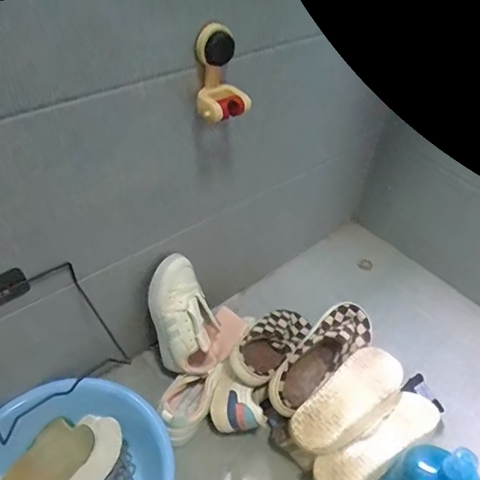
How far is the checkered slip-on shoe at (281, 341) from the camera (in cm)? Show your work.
Edges: (295, 311), (238, 379)
True span parallel to the image plane: about 17.8 cm
Span in pixels = sqrt((295 - 238)^2 + (379 - 311)^2) = 89 px
Focal length: about 440 px
Distance = focal length * true span / span in pixels = 440 * 17.8 / 89 = 88.0 cm
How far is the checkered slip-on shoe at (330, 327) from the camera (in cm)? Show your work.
Edges: (269, 401), (365, 312)
True span parallel to the image plane: about 24.8 cm
Span in pixels = sqrt((365 - 269)^2 + (401 - 312)^2) = 131 px
Distance = focal length * true span / span in pixels = 440 * 24.8 / 131 = 83.3 cm
